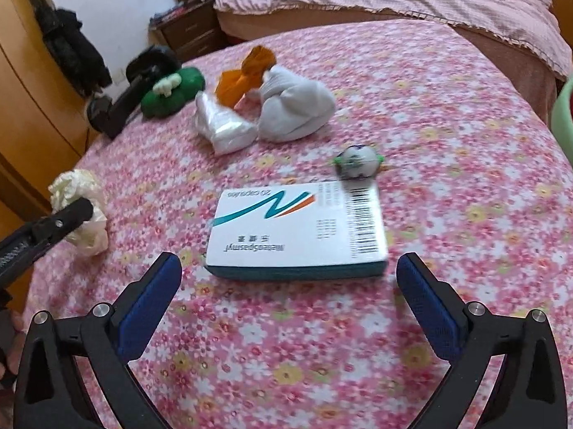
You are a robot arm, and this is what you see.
direction to move the small green-white toy to reach the orange wrapper, left or right: left
compared to the green plush, the small green-white toy is more to the right in this shot.
versus the green plush, the small green-white toy in camera depth: closer
Vertical direction in the photo, the small green-white toy to the orange wrapper: up.
toward the small green-white toy, the camera-relative depth direction for the orange wrapper: closer
The way the green plush must go, vertically in the frame, to land at the small green-white toy is down.
